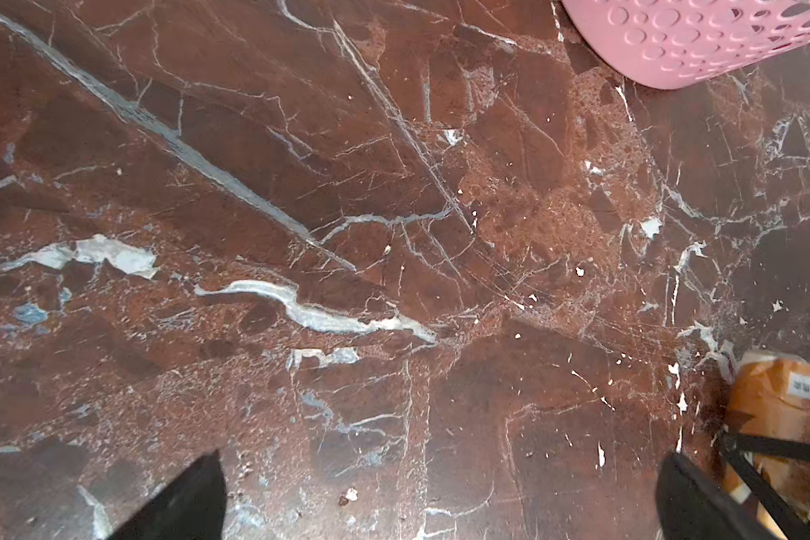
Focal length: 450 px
the pink lattice bin at pixel [676, 22] lateral displacement - right by 14.8 centimetres
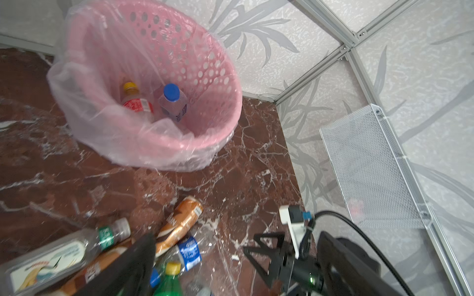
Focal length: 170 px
the pink bin at pixel [137, 41] lateral displacement - left by 19.3 centimetres
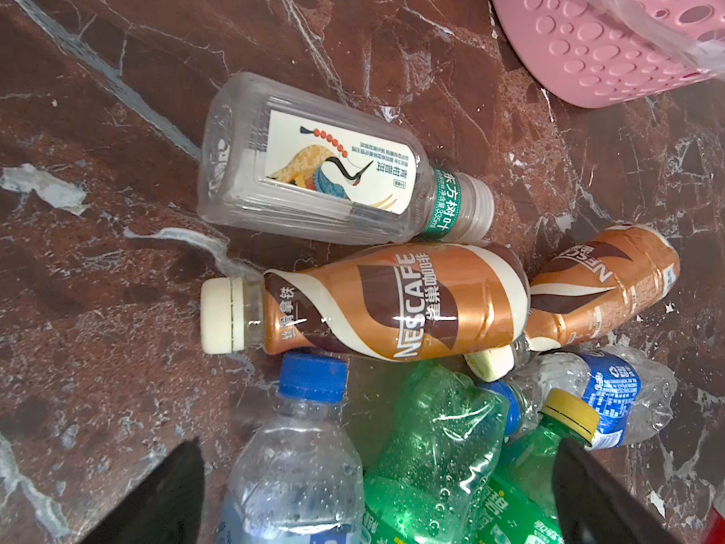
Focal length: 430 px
the green bottle at pixel [424, 482] lateral displacement - right by 2.4 centimetres
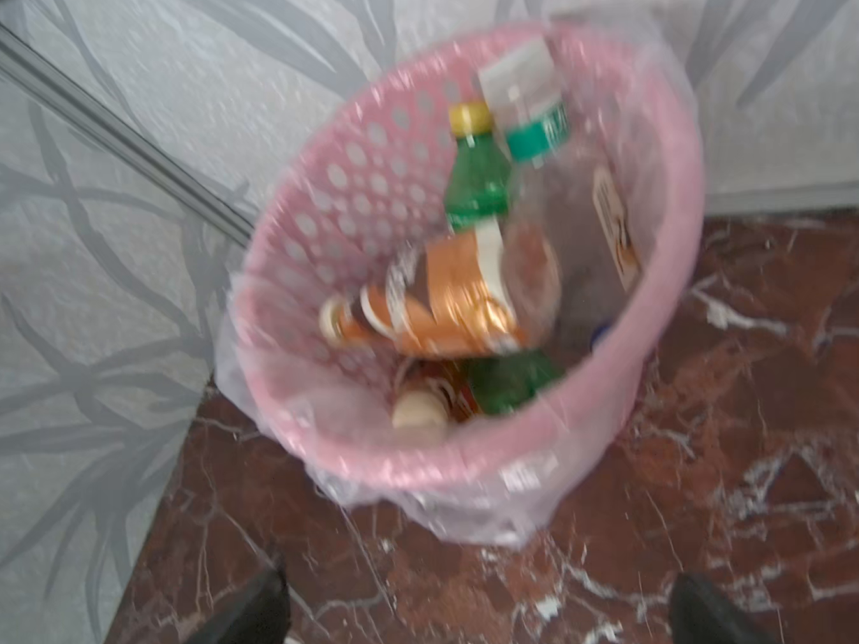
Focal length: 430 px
the bottle at pixel [474, 199] lateral displacement - right by 0.3 centimetres
